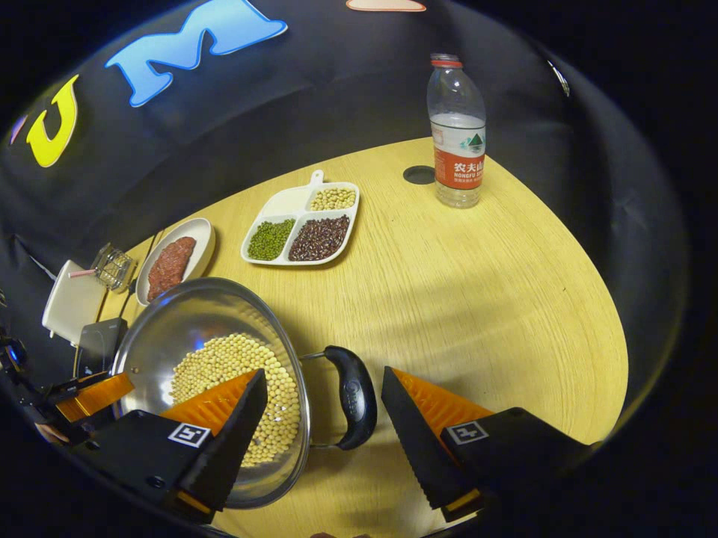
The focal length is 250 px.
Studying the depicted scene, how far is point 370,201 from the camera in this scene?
12.69 inches

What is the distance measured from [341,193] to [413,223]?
116 millimetres

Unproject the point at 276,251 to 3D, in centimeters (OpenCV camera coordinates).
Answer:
(-10.3, -2.6, 28.8)

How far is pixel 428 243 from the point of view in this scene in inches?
10.16

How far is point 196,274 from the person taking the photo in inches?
11.67

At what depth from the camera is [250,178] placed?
1.451ft

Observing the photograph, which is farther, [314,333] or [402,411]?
[314,333]

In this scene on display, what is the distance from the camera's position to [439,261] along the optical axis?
0.790 feet

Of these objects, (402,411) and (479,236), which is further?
(479,236)

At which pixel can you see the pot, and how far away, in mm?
(179, 314), 211 mm

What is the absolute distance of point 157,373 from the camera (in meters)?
0.19

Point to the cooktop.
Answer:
(98,344)

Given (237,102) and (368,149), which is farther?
(368,149)

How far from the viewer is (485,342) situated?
18.0cm

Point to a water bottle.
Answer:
(456, 134)

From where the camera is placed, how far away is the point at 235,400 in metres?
0.09

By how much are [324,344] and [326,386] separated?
0.153 feet

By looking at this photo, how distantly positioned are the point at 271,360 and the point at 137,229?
631 millimetres

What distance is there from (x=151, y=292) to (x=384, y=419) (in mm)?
423

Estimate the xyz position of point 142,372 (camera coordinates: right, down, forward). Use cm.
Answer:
(-26.0, 14.6, 17.5)
